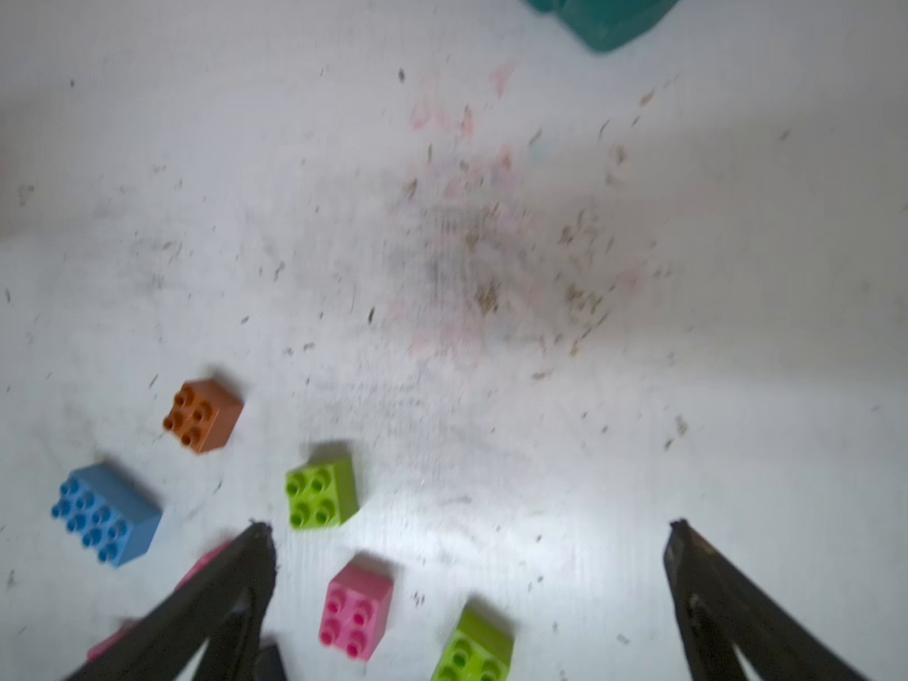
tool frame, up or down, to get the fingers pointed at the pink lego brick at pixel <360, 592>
To aim directly at the pink lego brick at pixel <360, 592>, the end effector must shift, in its own frame, down.

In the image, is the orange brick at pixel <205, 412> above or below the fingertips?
In the image, the orange brick at pixel <205, 412> is above the fingertips.

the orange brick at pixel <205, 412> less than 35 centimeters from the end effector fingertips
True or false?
True.

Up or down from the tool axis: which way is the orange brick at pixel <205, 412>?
For pointing at the orange brick at pixel <205, 412>, the required vertical shift in the gripper's own frame is down.

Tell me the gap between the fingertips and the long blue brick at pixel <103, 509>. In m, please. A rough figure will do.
My estimate: 0.29 meters.

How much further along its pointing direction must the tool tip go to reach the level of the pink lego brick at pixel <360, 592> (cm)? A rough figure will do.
7 centimeters along the approach axis.

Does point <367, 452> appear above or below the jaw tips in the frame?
In the frame, point <367, 452> is above the jaw tips.

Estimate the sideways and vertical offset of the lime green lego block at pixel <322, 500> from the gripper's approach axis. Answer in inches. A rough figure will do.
Aligning the claw with the lime green lego block at pixel <322, 500> in gripper coordinates takes 3 inches left and 4 inches down.

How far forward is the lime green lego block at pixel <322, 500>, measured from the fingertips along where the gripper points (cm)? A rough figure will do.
About 9 centimeters, forward only.

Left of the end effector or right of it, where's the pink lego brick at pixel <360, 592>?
Should be left.

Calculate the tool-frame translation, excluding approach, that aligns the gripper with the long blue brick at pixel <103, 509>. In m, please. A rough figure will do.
The in-plane displacement from the gripper axis to the long blue brick at pixel <103, 509> amounts to 0.24 meters left and 0.12 meters down.

